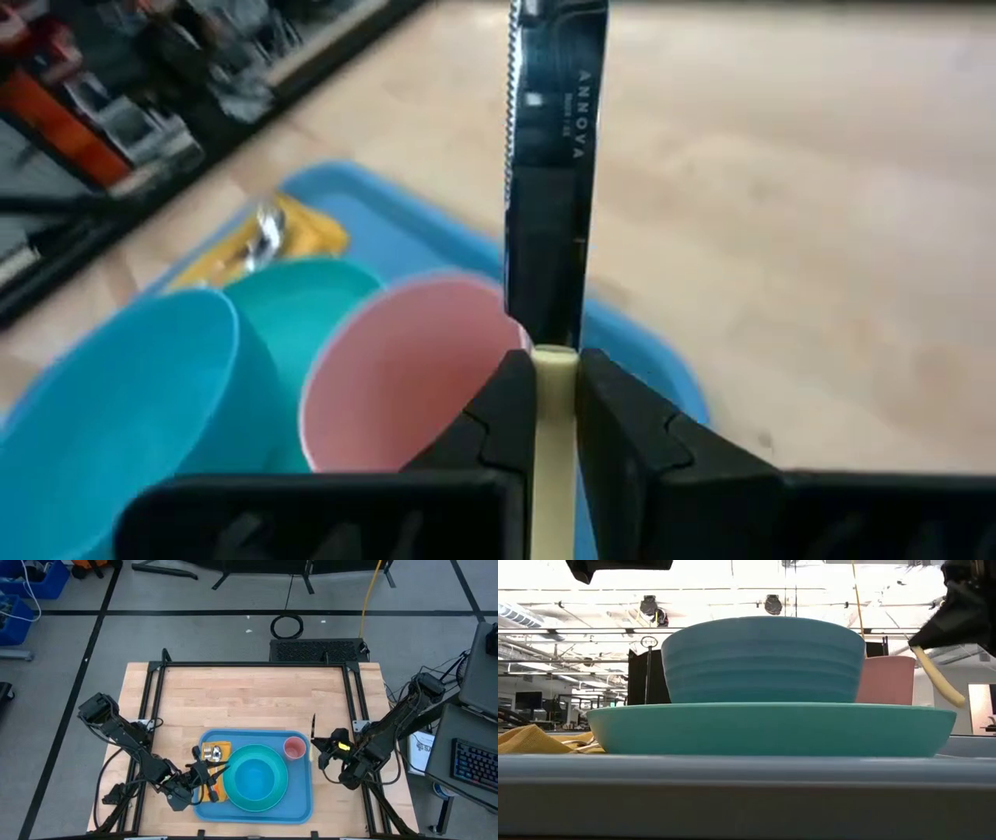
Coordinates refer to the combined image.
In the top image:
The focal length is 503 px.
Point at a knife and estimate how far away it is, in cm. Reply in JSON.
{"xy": [548, 172], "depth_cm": 8.3}
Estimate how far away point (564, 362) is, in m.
0.092
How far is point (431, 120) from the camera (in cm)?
51.2
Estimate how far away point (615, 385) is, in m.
0.083
